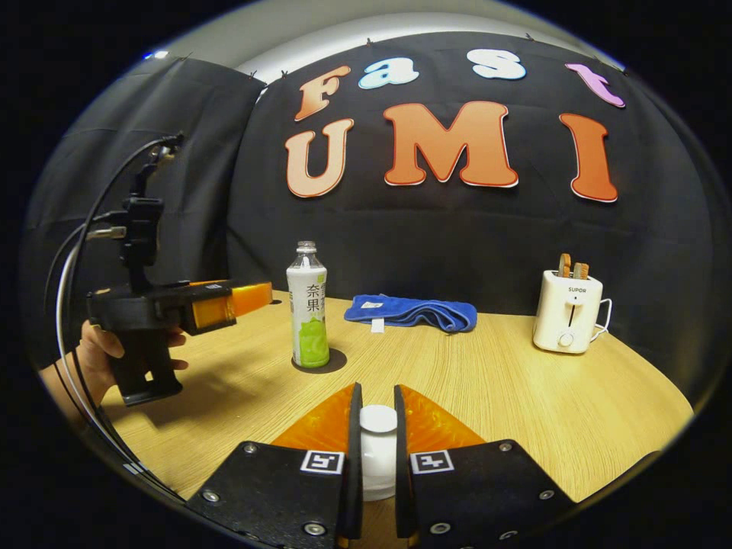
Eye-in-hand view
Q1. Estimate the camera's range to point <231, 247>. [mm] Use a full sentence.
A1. Point <231, 247> has a depth from the camera of 980 millimeters.

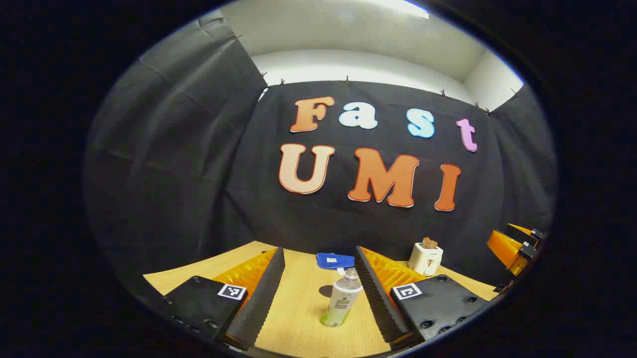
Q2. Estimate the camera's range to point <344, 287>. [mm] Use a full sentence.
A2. Point <344, 287> has a depth from the camera of 249 millimeters.

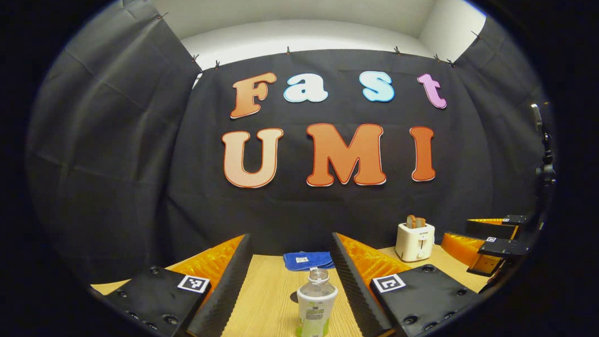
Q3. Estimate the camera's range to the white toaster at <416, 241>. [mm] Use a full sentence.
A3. The white toaster at <416, 241> has a depth from the camera of 520 millimeters.

